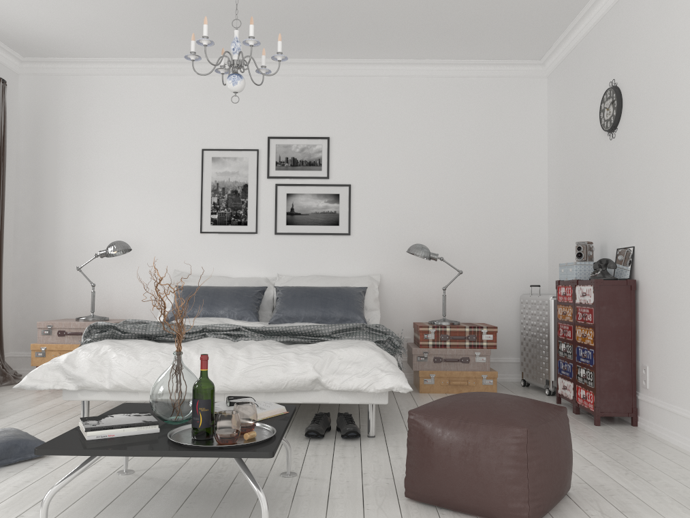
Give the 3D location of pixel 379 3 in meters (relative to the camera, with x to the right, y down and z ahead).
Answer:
(0.26, -1.95, 4.60)

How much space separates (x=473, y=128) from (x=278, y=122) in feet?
6.13

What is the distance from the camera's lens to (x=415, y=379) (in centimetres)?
533

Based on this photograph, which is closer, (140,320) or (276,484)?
(276,484)

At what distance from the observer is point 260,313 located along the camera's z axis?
211 inches

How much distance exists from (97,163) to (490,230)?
12.5 ft

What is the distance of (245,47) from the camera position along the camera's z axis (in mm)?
5480

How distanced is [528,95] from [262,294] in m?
3.15

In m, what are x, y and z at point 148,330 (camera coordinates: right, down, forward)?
(-1.25, 0.45, 3.85)

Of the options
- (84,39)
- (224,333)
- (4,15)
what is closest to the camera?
(224,333)

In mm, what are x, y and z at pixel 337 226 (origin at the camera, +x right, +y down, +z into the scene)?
(-71, -308, 5749)

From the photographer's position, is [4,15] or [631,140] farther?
[4,15]

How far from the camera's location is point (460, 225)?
5740mm

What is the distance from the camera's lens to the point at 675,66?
3475 millimetres

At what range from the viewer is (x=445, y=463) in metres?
2.31

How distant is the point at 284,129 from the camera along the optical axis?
19.0 ft

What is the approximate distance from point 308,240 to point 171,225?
4.33ft

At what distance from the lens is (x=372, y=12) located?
4.76 m

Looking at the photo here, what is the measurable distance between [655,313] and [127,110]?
4873 millimetres

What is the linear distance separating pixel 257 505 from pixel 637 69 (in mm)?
3523

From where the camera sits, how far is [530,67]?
577 cm

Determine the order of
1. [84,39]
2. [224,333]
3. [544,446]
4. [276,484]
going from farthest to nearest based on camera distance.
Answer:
[84,39] > [224,333] > [276,484] > [544,446]

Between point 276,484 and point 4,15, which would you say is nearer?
point 276,484
